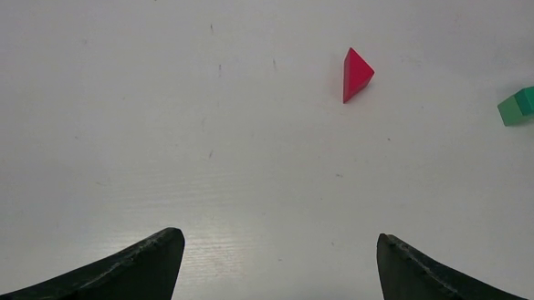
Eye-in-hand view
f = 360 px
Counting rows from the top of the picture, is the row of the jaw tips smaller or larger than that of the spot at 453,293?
The row number is smaller for the jaw tips.

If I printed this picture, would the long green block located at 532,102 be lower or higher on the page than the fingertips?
In the picture, the long green block located at 532,102 appears higher than the fingertips.

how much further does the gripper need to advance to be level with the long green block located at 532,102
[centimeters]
About 26.5 centimetres, forward only.

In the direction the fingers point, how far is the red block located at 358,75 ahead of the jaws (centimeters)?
Something like 28.2 centimetres.

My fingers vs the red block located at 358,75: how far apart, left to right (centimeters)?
I'd say 7.8 centimetres to the right.

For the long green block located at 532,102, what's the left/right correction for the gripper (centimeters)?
Approximately 28.0 centimetres to the right.

